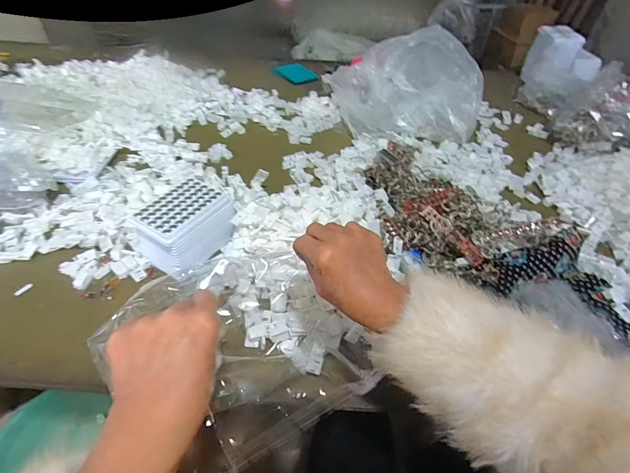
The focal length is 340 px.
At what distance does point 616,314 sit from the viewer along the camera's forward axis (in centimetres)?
52.1

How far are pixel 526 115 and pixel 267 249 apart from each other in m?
0.935

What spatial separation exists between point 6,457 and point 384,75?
57.48 inches

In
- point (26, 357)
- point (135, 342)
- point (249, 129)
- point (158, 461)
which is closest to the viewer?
point (158, 461)

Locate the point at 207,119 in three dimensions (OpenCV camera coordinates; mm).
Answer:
(-291, -316, 917)

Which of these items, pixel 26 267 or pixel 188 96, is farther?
pixel 188 96

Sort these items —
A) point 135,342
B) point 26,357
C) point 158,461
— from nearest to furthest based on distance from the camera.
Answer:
point 158,461
point 135,342
point 26,357

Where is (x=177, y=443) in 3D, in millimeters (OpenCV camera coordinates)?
(-91, 137, 226)

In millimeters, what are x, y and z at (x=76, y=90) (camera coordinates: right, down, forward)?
(-646, -395, 921)

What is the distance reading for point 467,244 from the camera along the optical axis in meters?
0.573

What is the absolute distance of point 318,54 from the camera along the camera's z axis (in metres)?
2.178

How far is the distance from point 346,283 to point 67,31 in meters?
2.517

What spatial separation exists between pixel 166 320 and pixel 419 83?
94.5 cm

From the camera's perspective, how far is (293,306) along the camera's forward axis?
19.70 inches

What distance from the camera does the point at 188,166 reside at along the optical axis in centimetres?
73.3

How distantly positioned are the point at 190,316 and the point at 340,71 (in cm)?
98.0

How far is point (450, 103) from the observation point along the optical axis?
0.885m

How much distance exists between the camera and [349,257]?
321 mm

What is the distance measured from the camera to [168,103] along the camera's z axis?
3.018 ft

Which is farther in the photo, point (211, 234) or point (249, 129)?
point (249, 129)

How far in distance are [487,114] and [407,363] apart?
95.1 cm

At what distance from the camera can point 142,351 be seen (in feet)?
0.778
